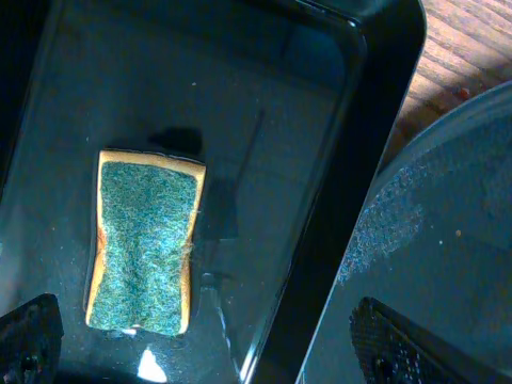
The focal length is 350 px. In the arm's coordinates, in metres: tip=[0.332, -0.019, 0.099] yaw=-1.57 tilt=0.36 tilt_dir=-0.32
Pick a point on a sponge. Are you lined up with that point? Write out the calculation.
Sponge: at (146, 240)
Where the gripper would land: (186, 239)
Error right in the image ≈ -0.021 m
Error up in the image ≈ 0.000 m
Image right, in the arm's axes = (cos(yaw), sin(yaw)) = (cos(-1.57), sin(-1.57)) = (0.001, -1.000)
Image up, in the arm's axes = (-sin(yaw), cos(yaw)) = (1.000, 0.001)
Move = error right × image right + error up × image up = -0.021 × (0.001, -1.000) + 0.000 × (1.000, 0.001) = (0.000, 0.021) m
Target = tip + move = (0.332, -0.019) + (0.000, 0.021) = (0.332, 0.002) m
Distance to move = √(0.000² + 0.021²) = 0.021 m
Lined up (within 0.02 m)? 0.021 ≥ 0.02, so no
